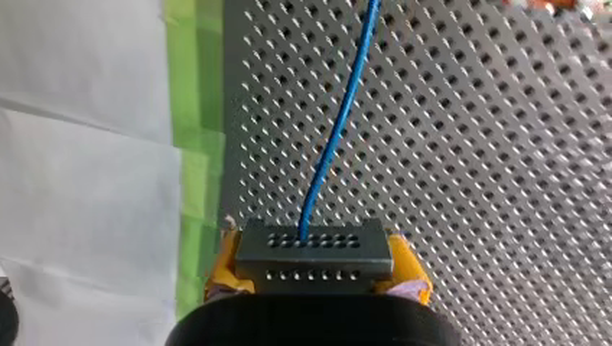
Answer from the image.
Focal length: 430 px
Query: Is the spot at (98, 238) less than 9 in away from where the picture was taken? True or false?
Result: false
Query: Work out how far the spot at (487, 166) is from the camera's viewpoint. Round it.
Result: 39 cm
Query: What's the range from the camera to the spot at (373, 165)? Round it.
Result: 40 cm
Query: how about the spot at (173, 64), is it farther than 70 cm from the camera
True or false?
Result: false
